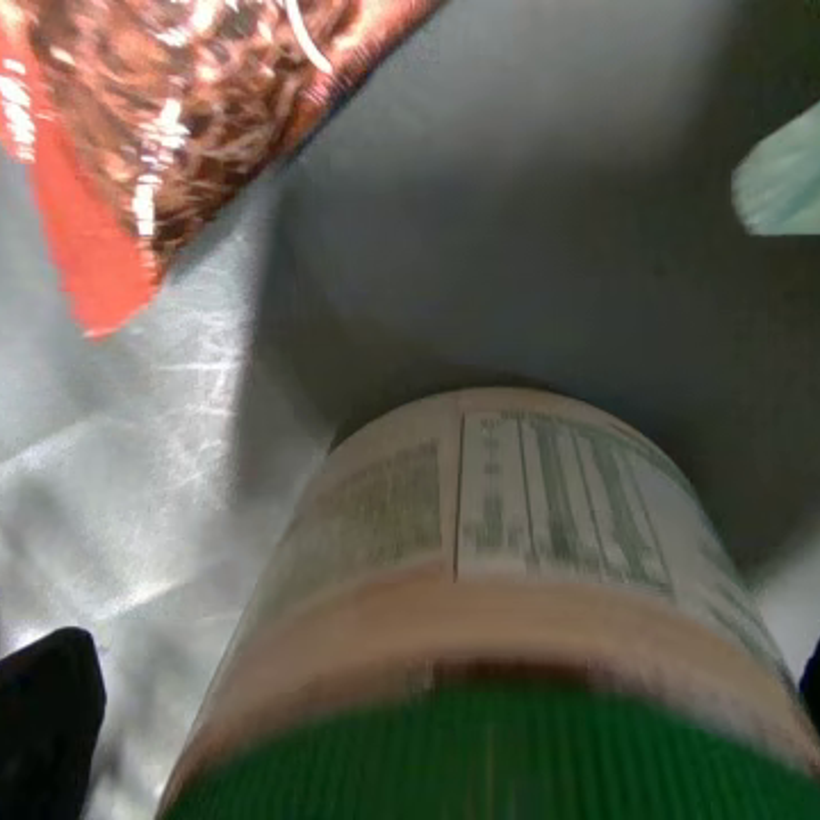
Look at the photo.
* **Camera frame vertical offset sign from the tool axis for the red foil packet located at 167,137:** up
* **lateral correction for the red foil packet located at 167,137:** left
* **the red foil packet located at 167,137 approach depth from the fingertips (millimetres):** 17
